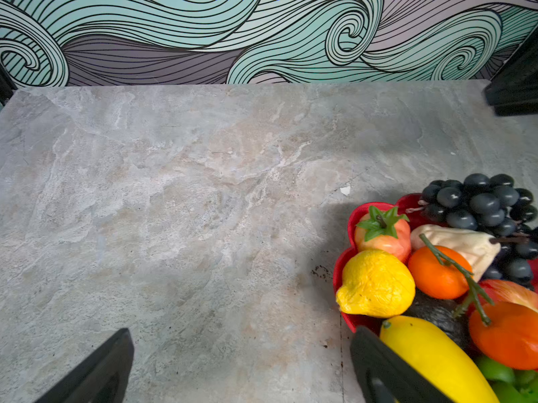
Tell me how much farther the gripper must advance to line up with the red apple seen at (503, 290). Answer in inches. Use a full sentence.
Ignoring sideways offset, the red apple seen at (503, 290) is ahead of the fingertips along the gripper's pointing direction by 3.4 in.
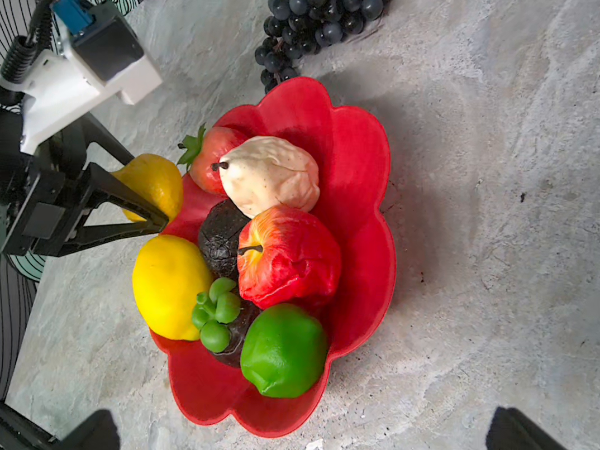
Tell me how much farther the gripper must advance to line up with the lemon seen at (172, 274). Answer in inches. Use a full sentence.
Ignoring sideways offset, the lemon seen at (172, 274) is ahead of the fingertips along the gripper's pointing direction by 7.4 in.
